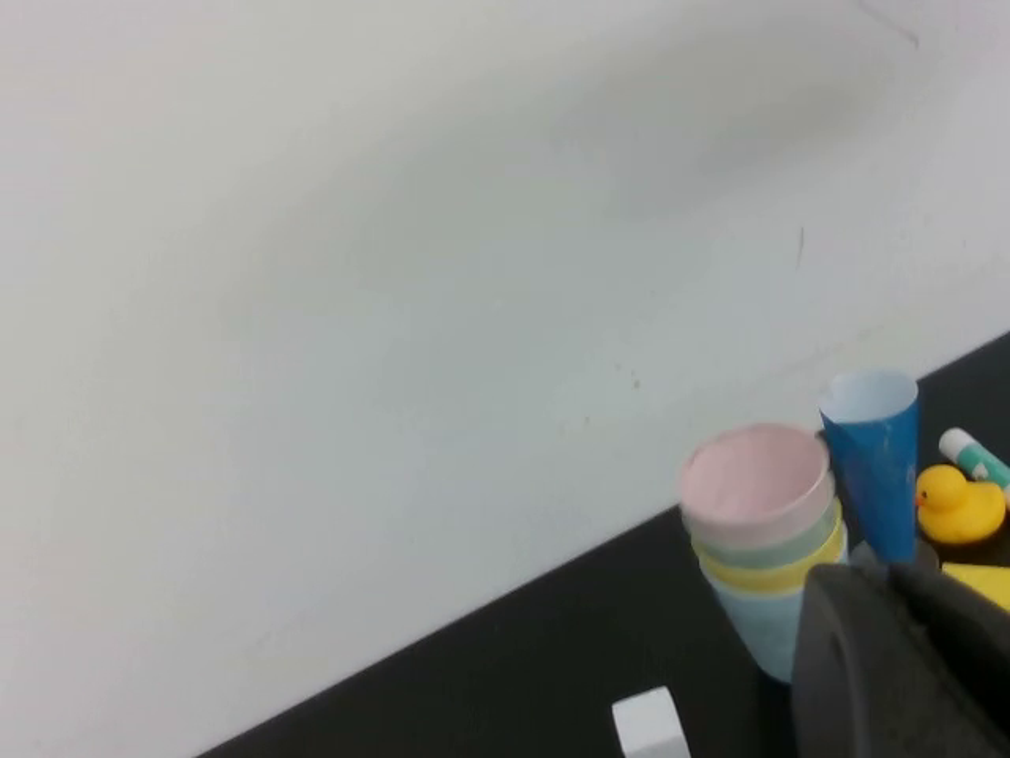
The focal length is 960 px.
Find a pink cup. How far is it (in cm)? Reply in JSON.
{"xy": [755, 485], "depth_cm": 52.0}
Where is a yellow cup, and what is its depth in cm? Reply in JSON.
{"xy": [786, 577], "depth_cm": 50.0}
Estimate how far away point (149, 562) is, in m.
0.599
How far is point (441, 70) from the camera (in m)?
0.557
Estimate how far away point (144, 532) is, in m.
0.591
